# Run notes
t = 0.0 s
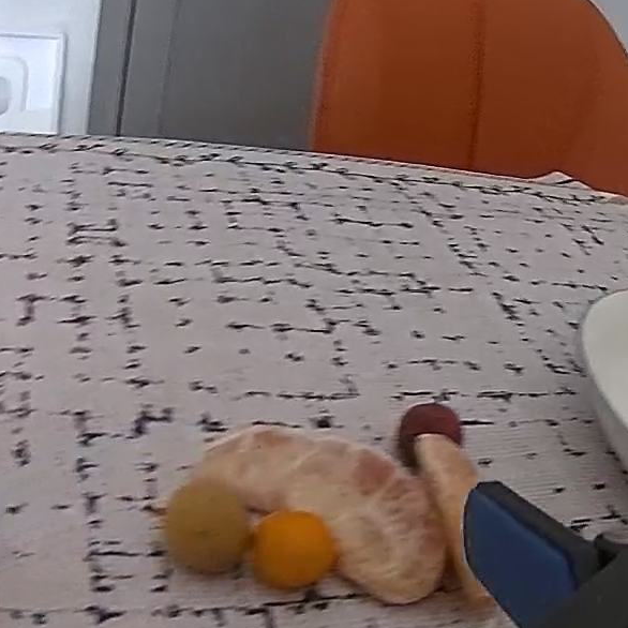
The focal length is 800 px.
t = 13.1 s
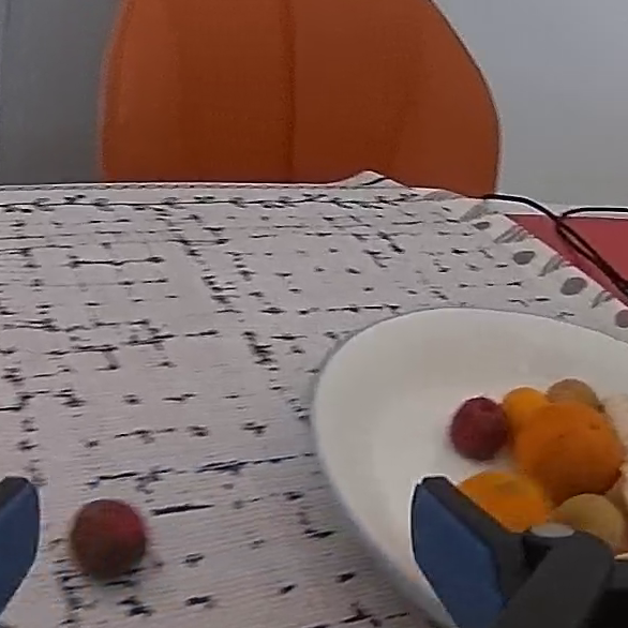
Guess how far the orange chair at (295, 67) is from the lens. about 33.1 inches
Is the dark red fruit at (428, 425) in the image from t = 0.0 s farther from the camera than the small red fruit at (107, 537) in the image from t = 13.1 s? yes
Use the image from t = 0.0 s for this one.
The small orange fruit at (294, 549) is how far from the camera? about 8.9 inches
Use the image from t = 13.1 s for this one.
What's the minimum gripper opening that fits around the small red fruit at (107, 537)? about 1.0 inches
